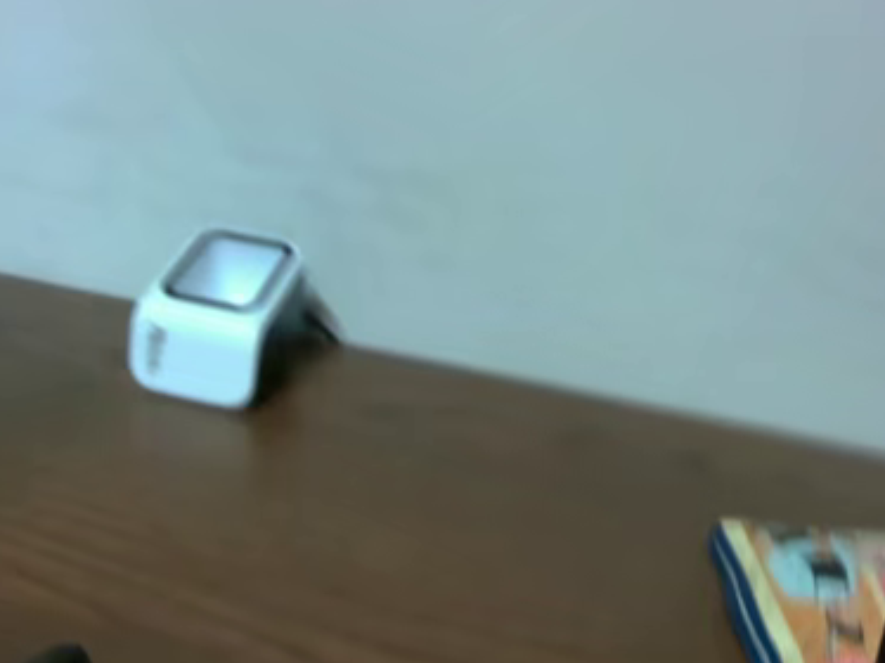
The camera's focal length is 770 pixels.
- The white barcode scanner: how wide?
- approx. 13.6 centimetres
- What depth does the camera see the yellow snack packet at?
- approx. 38.0 centimetres
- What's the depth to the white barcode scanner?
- approx. 49.4 centimetres
